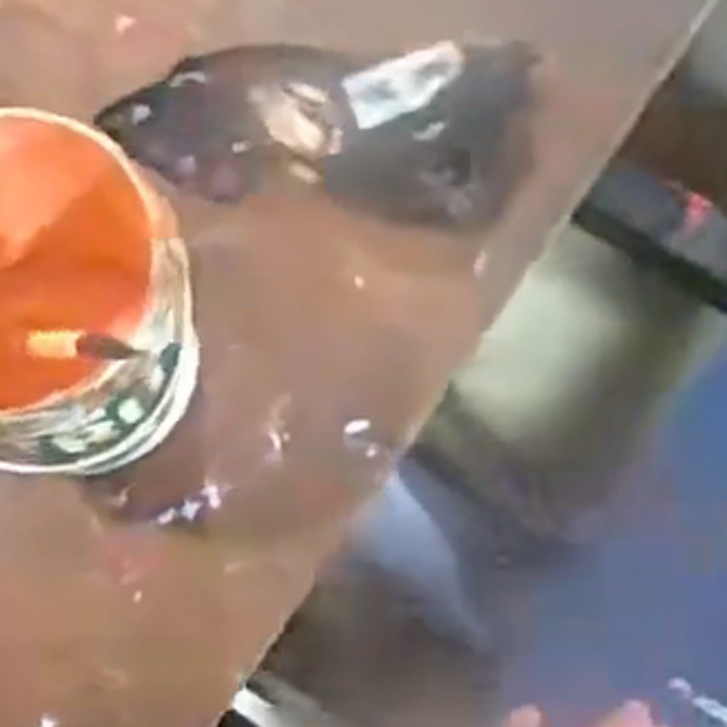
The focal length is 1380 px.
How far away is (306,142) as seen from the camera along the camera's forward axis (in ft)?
2.120

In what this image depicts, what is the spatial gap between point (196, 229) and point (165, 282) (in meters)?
0.109

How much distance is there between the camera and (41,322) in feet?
1.991

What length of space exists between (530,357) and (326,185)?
51.5 centimetres

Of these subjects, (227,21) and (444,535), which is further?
(444,535)

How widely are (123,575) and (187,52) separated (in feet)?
0.835

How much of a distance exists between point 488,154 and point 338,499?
179 millimetres

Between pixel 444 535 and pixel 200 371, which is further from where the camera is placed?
pixel 444 535

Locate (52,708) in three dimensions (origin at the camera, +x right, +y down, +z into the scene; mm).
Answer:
(-137, 151, 605)

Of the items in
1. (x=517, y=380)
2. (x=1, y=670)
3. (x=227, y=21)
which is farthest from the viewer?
(x=517, y=380)

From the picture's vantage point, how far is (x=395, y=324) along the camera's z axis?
0.639 m

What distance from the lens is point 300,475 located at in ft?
2.056

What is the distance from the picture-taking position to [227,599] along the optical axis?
0.610 metres

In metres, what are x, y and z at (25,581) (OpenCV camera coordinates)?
(-0.152, 0.098, 0.624)

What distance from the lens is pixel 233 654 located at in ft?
1.985

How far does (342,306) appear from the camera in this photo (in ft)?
2.110

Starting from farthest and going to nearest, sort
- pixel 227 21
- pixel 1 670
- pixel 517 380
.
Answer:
pixel 517 380 > pixel 227 21 > pixel 1 670

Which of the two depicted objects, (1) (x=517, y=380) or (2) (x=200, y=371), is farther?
(1) (x=517, y=380)

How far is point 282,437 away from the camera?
2.075 feet

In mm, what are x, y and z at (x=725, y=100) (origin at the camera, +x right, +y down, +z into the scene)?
(296, -213, 1136)

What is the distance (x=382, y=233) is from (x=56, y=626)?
231mm

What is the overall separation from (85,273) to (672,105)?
66.9 centimetres

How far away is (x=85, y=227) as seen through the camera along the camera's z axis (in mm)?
615
